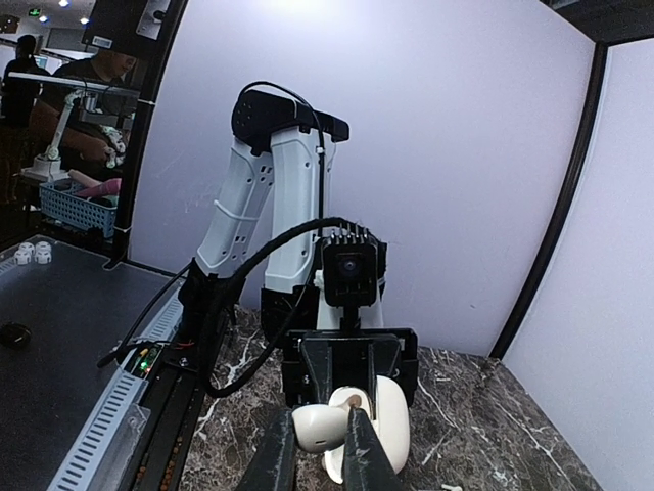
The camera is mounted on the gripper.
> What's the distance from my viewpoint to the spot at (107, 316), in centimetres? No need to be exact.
52cm
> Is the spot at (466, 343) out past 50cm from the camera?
Yes
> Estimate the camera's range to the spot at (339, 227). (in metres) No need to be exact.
0.23m
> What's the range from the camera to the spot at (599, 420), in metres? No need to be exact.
0.49m
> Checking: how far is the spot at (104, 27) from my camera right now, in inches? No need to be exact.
23in
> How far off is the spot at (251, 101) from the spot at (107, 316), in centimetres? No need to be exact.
42cm
